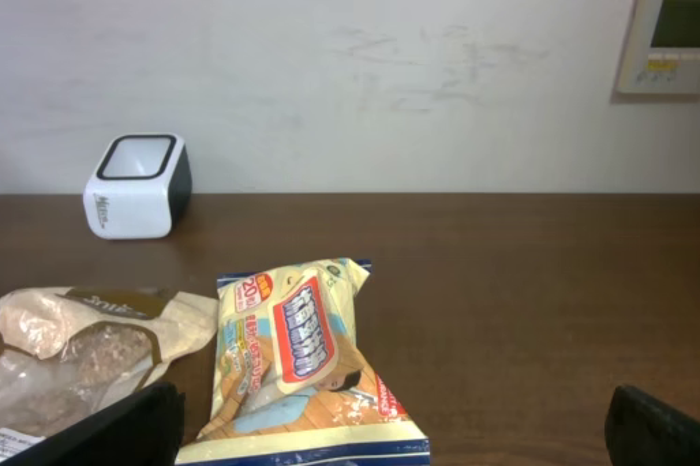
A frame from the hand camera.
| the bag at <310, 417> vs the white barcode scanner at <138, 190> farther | the white barcode scanner |
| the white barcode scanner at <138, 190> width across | 12 centimetres |
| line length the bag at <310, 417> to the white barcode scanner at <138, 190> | 37 centimetres |
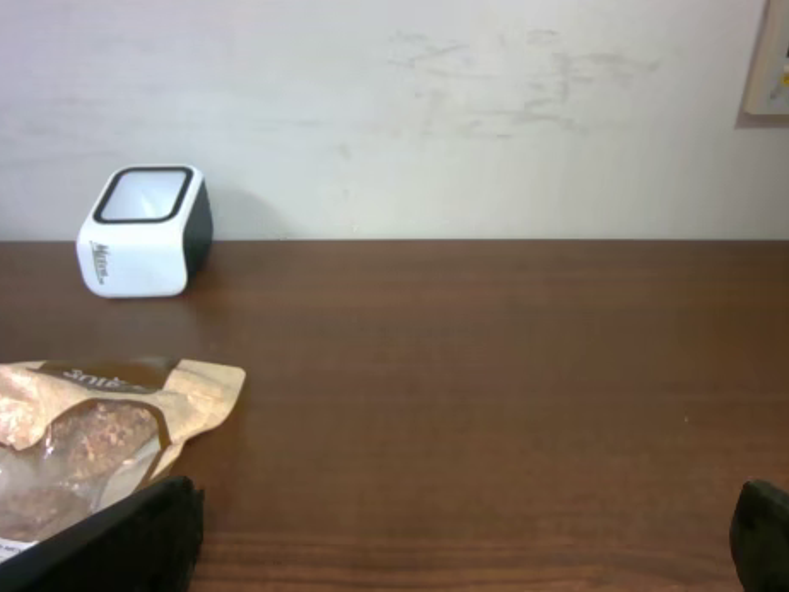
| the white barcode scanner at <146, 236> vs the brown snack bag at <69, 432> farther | the white barcode scanner |
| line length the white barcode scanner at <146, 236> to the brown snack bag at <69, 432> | 23 centimetres |
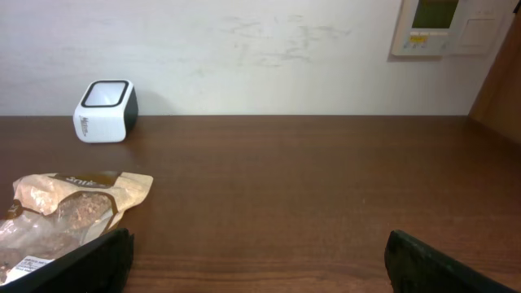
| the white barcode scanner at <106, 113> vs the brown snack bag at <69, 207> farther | the white barcode scanner |
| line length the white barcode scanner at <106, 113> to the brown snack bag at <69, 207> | 23 centimetres |
